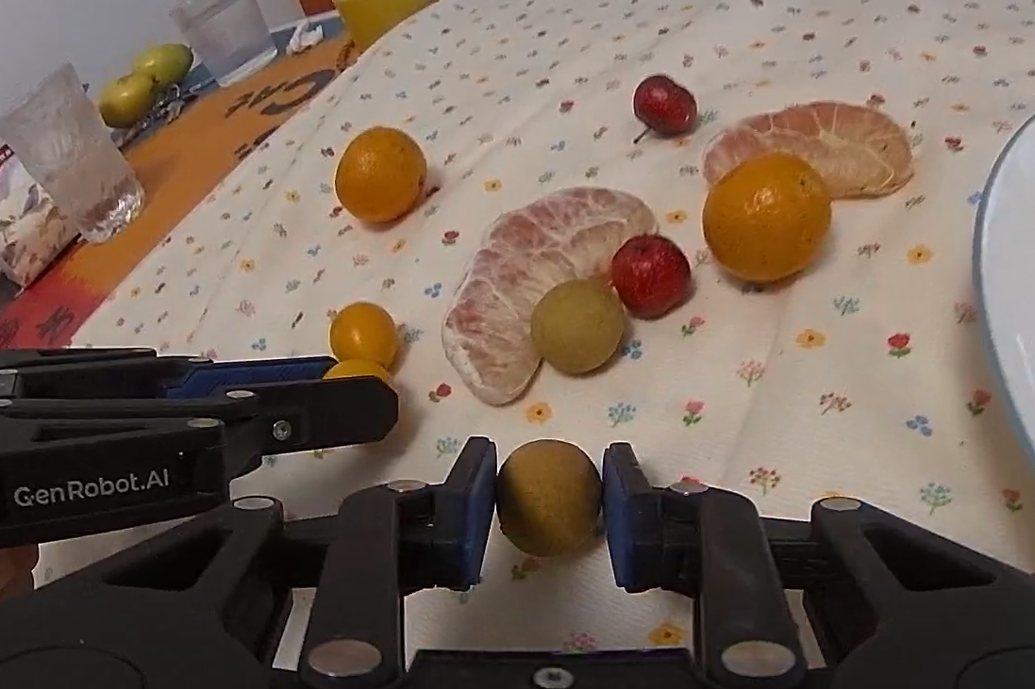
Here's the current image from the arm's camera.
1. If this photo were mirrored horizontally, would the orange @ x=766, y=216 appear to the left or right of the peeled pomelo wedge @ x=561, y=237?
Left.
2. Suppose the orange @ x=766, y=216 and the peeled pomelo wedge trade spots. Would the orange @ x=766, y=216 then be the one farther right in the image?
No.
